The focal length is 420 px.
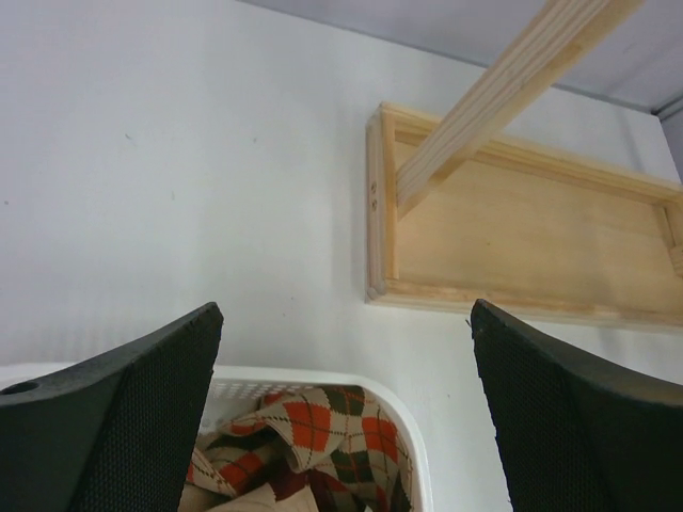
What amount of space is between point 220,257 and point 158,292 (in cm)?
6.7

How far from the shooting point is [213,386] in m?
0.326

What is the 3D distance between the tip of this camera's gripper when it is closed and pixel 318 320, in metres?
0.291

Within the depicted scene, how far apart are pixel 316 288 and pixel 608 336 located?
422mm

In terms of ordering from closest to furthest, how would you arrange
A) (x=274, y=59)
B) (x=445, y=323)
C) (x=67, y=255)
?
1. (x=67, y=255)
2. (x=445, y=323)
3. (x=274, y=59)

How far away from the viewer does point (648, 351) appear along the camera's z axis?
0.591m

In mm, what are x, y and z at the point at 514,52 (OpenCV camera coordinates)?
(119, -146, 294)

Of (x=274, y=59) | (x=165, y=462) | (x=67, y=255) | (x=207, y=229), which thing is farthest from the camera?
(x=274, y=59)

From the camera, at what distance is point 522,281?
21.46 inches

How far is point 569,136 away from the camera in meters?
0.693

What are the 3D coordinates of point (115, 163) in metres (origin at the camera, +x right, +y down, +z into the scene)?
(-0.231, -0.094, 0.413)

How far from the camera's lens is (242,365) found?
395mm

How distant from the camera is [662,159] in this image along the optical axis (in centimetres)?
77.1

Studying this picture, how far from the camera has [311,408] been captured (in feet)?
1.007

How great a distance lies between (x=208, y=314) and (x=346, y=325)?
1.030 ft

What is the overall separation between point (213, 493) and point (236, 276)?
0.638 ft

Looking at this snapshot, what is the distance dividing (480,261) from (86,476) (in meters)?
0.505

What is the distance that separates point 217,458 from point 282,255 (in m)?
0.204

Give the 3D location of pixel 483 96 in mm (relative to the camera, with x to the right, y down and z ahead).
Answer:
(106, -126, 324)

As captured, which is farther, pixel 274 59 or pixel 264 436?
pixel 274 59

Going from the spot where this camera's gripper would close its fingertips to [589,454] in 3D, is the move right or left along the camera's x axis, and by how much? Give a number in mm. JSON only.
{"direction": "right", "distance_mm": 47}

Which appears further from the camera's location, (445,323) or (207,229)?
(445,323)

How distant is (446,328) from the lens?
19.19 inches

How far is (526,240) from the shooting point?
57.1cm

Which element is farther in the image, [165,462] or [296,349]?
[296,349]

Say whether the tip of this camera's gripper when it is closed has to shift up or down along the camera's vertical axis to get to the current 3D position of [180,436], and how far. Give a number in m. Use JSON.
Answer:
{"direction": "down", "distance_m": 0.031}

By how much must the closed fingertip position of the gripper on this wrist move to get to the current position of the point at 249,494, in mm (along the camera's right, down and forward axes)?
(-70, 154, 153)
